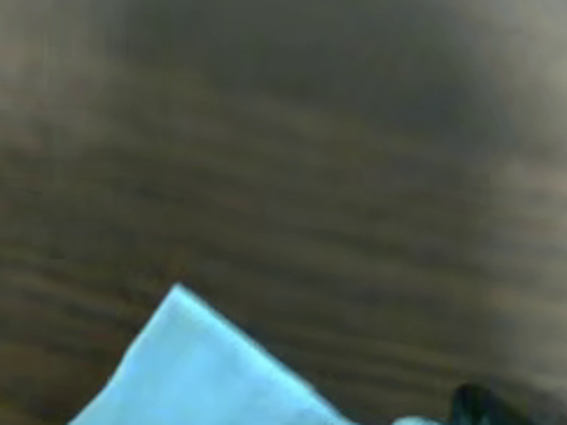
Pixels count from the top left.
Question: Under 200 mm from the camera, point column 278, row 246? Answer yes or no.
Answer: yes

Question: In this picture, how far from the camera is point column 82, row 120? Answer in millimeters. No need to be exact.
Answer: 112

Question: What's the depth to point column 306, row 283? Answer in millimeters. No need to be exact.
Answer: 117

